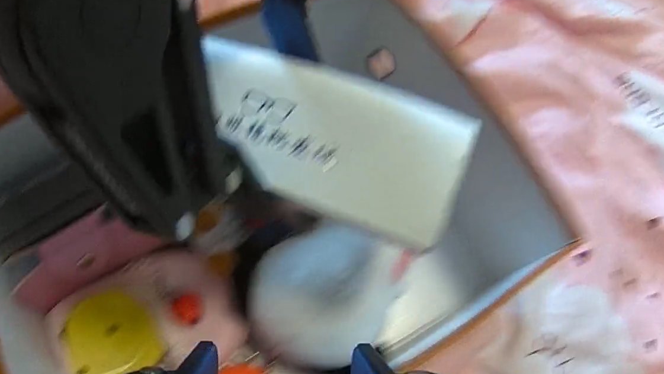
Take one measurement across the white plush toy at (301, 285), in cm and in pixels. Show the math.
Actual size ~ 8.2 cm
Opposite edges: (256, 262), (383, 326)
Apparent size = sqrt((383 - 256)**2 + (326 - 262)**2) = 142 px
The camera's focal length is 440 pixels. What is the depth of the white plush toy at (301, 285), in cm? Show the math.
Distance = focal length * actual size / apparent size = 440 * 8.2 / 142 = 25.4 cm
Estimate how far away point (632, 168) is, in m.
0.37
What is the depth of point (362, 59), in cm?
32.3
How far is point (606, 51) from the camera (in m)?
0.42
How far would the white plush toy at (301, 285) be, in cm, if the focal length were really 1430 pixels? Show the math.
Distance = focal length * actual size / apparent size = 1430 * 8.2 / 142 = 82.6 cm
